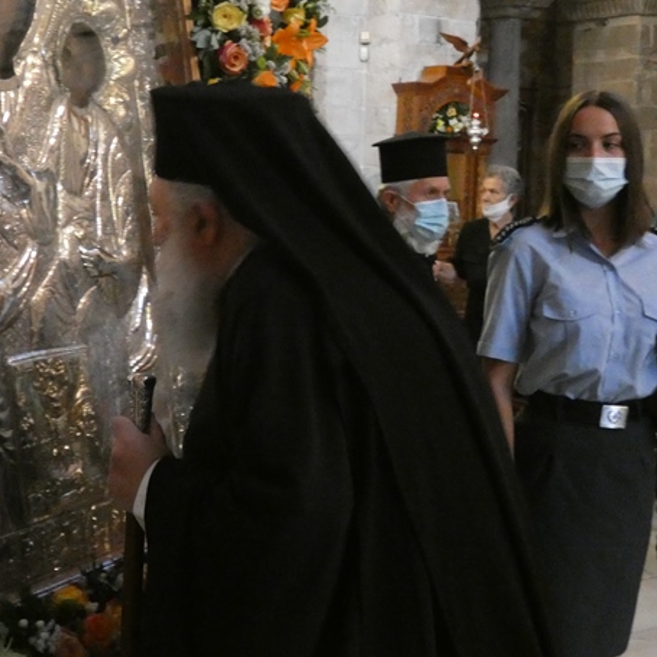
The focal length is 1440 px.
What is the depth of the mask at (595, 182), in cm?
287.0
